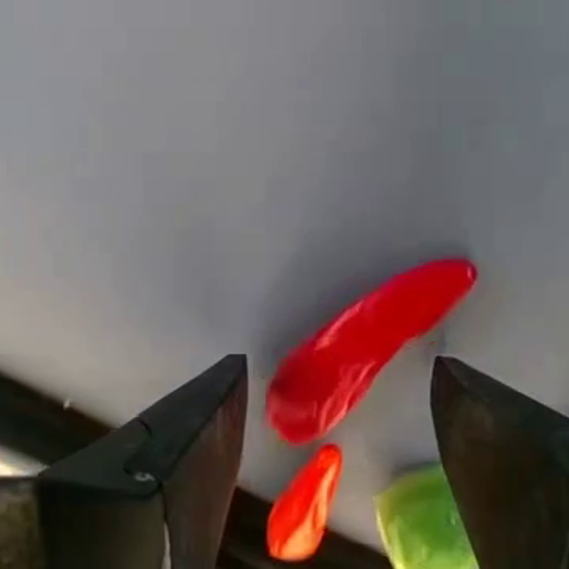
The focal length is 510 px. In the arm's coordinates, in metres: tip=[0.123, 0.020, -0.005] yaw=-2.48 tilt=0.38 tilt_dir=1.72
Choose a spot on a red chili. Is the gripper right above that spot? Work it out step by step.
Red chili: at (362, 346)
Spot straight below the gripper: (342, 378)
Offset right in the image: about 0.004 m
Offset up in the image: about 0.007 m
Image right, in the arm's axes = (cos(yaw), sin(yaw)) = (cos(-2.48), sin(-2.48)) = (-0.789, -0.614)
Image up, in the arm's axes = (-sin(yaw), cos(yaw)) = (0.614, -0.789)
Move = offset right * image right + offset up * image up = 0.004 * (-0.789, -0.614) + 0.007 * (0.614, -0.789) = (0.001, -0.008) m
Goal = tip + move = (0.123, 0.020) + (0.001, -0.008) = (0.124, 0.012) m
Length of the move = sqrt(0.001^2 + (-0.008)^2) = 0.008 m
Lined up (within 0.02 m)? 0.008 < 0.02, so yes
